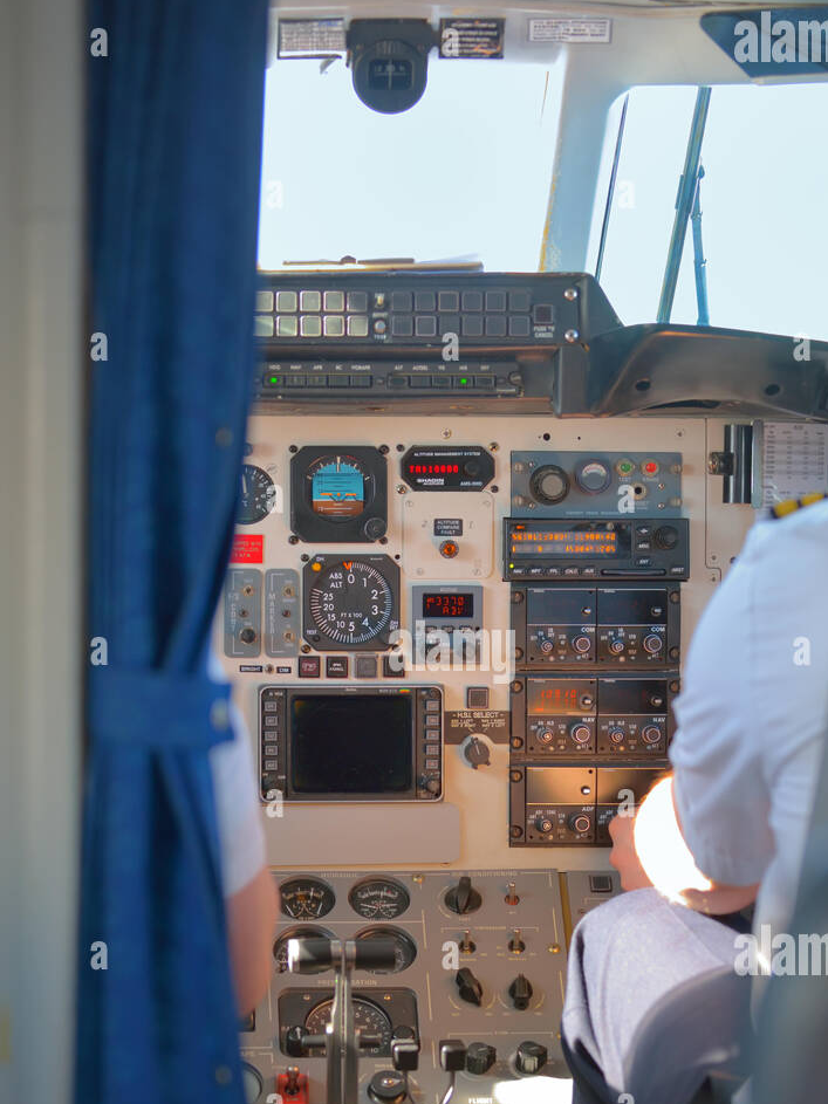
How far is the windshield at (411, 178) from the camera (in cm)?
251.2
